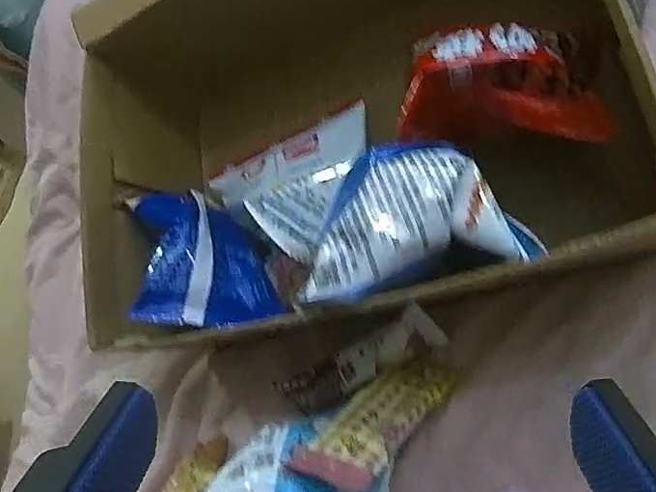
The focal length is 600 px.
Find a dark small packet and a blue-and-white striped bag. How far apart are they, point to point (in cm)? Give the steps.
Dark small packet: at (340, 378), depth ≈ 28.0 cm
Blue-and-white striped bag: at (397, 214), depth ≈ 21.2 cm
Gap across the image ≈ 8.1 cm
Depth gap = 28.0 − 21.2 = 6.8 cm
Total distance = √(gap across the image² + depth gap²) = √(8.1² + 6.8²) = 10.6 cm
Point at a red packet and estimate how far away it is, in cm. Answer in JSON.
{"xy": [504, 79], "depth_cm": 23.6}
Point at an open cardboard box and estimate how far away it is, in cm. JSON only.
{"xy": [629, 50], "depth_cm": 19.3}
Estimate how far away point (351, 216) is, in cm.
21.5
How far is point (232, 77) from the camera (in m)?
0.380
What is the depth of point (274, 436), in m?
0.233
